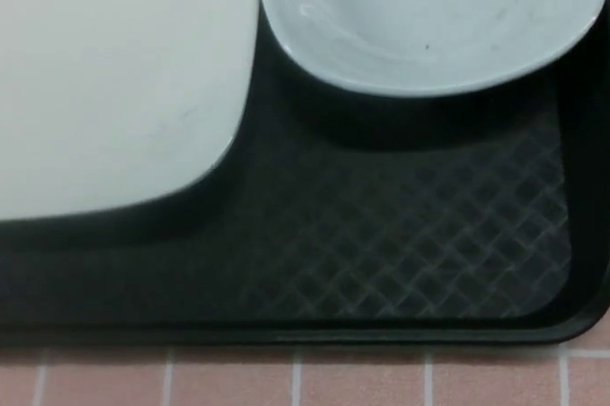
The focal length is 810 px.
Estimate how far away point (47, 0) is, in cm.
34.3
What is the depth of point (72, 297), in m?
0.31
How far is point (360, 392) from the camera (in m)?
0.29
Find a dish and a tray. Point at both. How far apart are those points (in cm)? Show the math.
Dish: pixel (422, 11), depth ≈ 32.2 cm
Tray: pixel (394, 219), depth ≈ 30.2 cm
Difference in the image plane ≈ 8.4 cm
Depth difference = 32.2 - 30.2 = 2.0 cm
Straight-line distance = √(difference in the image plane² + depth difference²) = √(8.4² + 2.0²) = 8.6 cm
